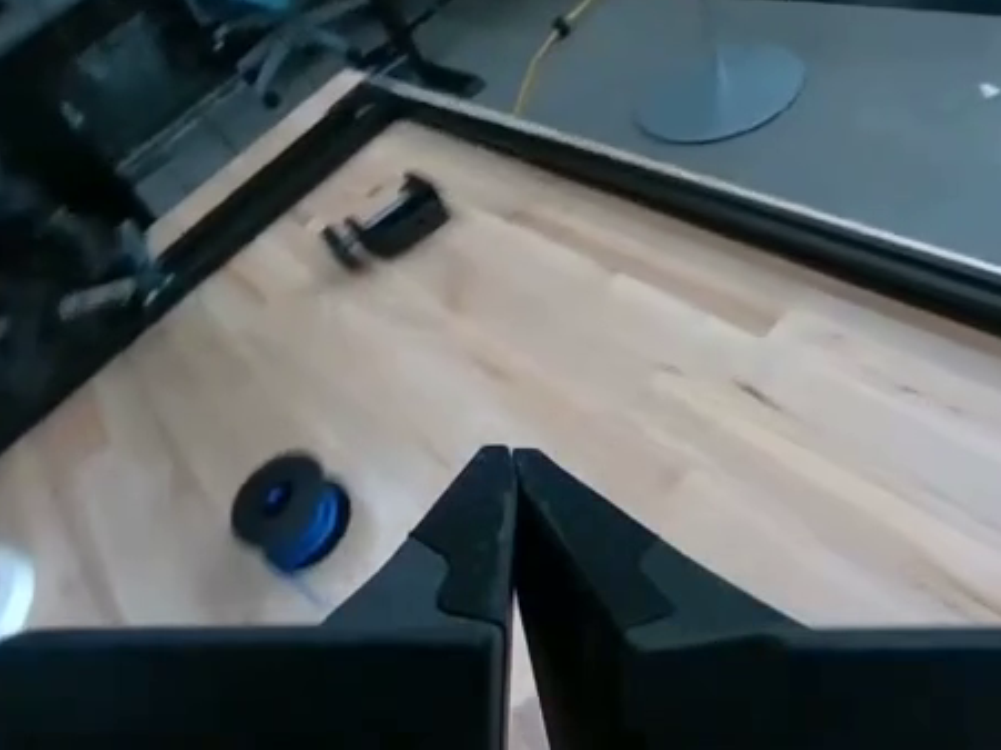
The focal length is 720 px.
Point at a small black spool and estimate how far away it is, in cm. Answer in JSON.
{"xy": [291, 504], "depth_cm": 42.7}
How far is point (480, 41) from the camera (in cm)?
258.0
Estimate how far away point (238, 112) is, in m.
2.98
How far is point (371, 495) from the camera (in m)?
0.45
